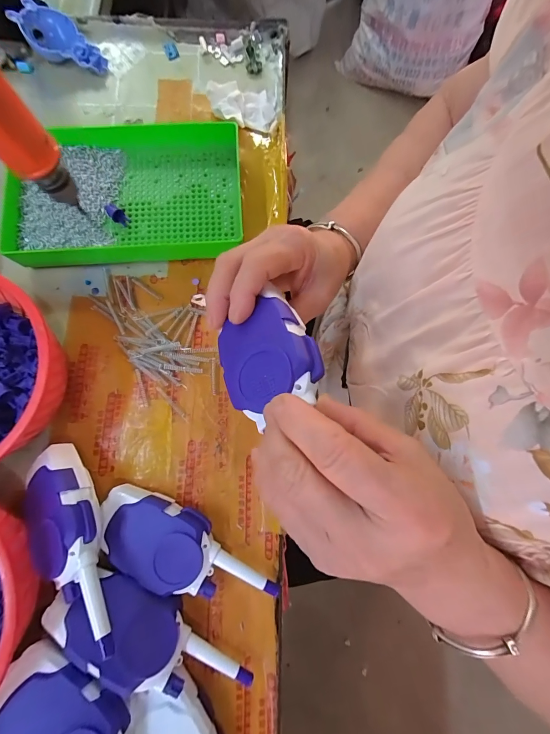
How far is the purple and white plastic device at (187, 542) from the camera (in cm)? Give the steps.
Opposite edges: (101, 506), (278, 595)
Physical size ≈ 17.6 cm
Size in the image = √((278 - 101)² + (595 - 506)²) = 198 px
Focal length ≈ 330 px
Depth = focal length × physical size / size in the image = 330 × 17.6 / 198 = 29.3 cm
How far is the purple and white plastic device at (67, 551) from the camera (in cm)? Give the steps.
Opposite edges: (76, 449), (94, 641)
Physical size ≈ 15.3 cm
Size in the image = √((94 - 76)² + (641 - 449)²) = 193 px
Depth = focal length × physical size / size in the image = 330 × 15.3 / 193 = 26.2 cm
